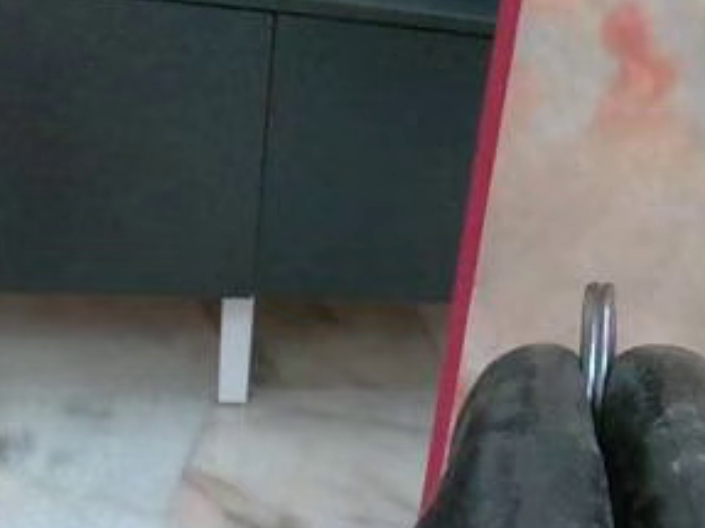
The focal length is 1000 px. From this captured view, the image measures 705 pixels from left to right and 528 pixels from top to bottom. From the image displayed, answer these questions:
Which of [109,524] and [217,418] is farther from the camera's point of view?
[217,418]

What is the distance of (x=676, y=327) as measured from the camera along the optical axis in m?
0.401

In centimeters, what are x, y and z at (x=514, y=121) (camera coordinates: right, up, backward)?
(5.6, 4.8, -33.8)

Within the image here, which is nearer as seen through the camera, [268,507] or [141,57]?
[141,57]

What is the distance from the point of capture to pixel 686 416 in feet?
0.240

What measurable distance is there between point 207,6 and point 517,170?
2.223ft

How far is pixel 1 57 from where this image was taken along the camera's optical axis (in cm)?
97.1

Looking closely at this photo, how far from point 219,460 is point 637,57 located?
1000 mm

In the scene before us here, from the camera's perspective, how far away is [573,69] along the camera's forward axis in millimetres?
333

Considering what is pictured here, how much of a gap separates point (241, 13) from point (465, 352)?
0.644 m

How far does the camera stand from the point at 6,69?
97.6cm

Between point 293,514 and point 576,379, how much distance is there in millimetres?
1133

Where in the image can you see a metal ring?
(595, 322)

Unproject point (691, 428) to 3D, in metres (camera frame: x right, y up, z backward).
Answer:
(0.025, -0.012, -0.070)

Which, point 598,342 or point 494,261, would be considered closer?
point 598,342

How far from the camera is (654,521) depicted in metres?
0.064

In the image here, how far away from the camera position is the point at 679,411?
0.245ft

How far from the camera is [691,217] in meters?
0.374
